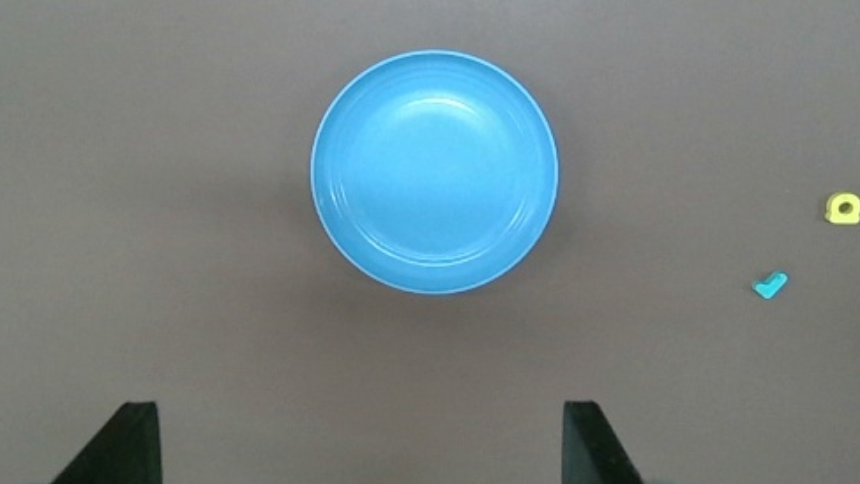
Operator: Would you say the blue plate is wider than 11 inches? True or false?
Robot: false
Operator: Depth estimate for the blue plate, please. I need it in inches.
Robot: 22.2
